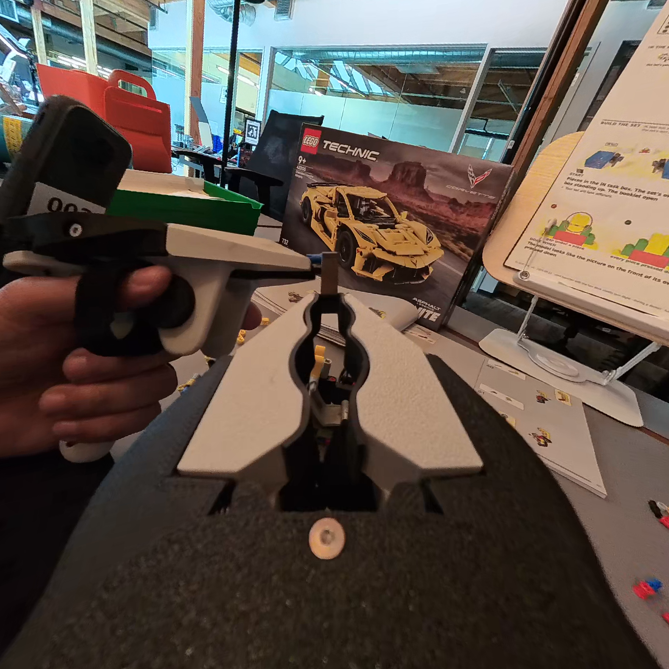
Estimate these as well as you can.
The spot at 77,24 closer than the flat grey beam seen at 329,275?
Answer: No
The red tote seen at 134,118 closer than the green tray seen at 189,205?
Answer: No
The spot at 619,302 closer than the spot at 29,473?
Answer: No
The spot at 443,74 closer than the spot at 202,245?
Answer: No
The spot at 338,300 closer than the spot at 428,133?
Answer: Yes
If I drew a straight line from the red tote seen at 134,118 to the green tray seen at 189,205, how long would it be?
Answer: Around 987 millimetres
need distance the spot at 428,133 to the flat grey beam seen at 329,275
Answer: Around 4574 millimetres
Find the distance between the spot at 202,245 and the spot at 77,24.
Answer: Around 7667 millimetres
